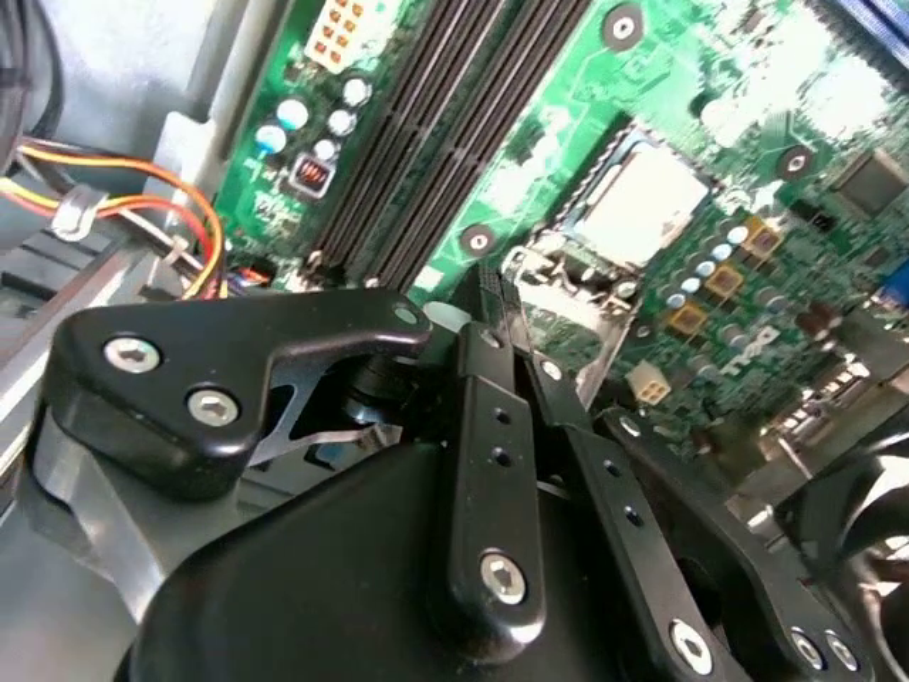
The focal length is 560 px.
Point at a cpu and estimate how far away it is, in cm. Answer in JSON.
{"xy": [646, 199], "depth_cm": 17.9}
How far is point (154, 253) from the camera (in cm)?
17.0
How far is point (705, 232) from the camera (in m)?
0.194
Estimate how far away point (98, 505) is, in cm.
6.9
